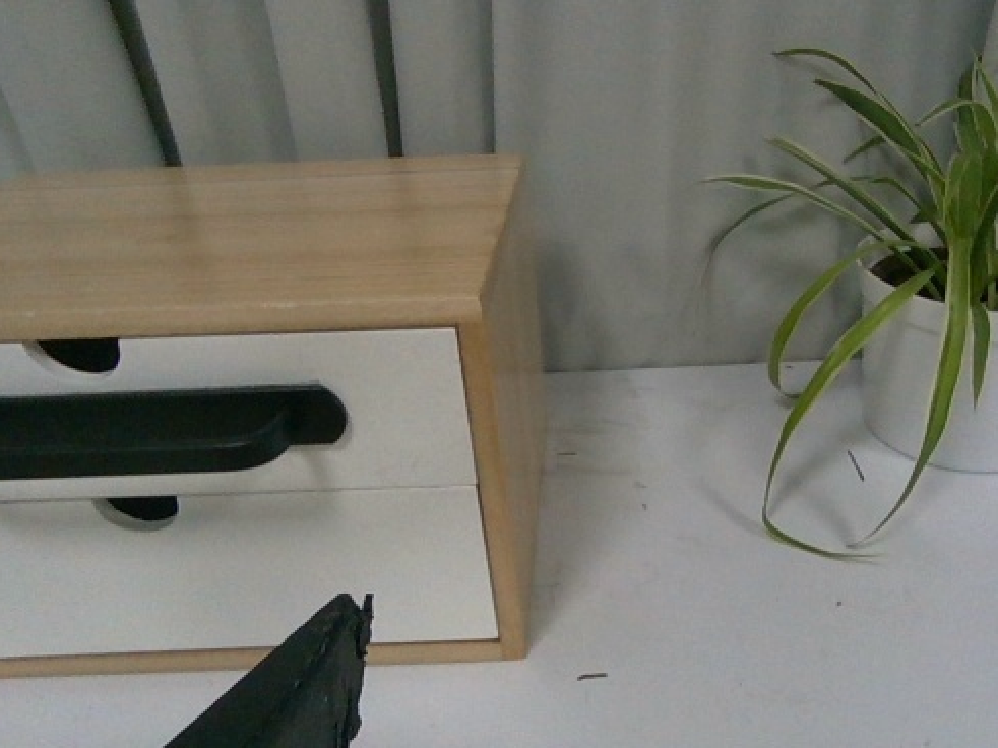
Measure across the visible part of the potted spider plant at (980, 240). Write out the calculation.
Actual size ≈ 30.1 cm
Opposite edges: (977, 58), (985, 471)
Size in the image = √((985 - 977)² + (471 - 58)²) = 413 px
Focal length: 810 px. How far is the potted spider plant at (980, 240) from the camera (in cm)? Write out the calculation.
Distance = focal length × actual size / size in the image = 810 × 30.1 / 413 = 59.0 cm
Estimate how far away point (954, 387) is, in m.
0.493
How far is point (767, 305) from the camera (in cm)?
71.5
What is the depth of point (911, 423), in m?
0.592
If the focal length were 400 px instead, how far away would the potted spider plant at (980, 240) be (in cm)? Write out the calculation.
Distance = focal length × actual size / size in the image = 400 × 30.1 / 413 = 29.2 cm
